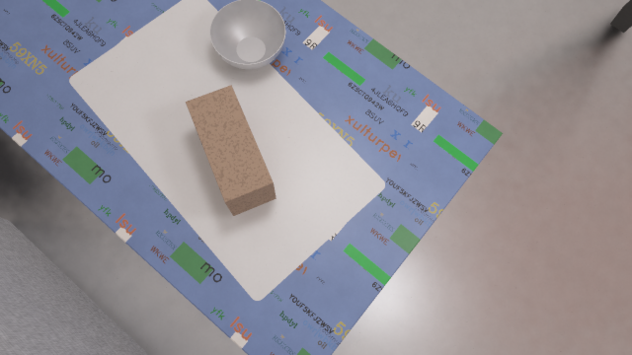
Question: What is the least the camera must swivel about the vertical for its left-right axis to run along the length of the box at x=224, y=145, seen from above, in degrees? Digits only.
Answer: 66

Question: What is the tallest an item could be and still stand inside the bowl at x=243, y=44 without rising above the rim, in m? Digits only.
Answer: 0.061

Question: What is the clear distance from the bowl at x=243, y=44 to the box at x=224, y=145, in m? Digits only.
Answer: 0.062

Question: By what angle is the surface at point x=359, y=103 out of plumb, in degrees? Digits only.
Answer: 90

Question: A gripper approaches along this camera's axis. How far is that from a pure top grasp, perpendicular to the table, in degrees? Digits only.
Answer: 17

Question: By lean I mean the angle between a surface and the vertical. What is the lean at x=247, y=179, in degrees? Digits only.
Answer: 90

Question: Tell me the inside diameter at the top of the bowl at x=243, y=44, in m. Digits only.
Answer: 0.136

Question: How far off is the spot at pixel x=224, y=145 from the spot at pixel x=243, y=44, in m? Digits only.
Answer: 0.269

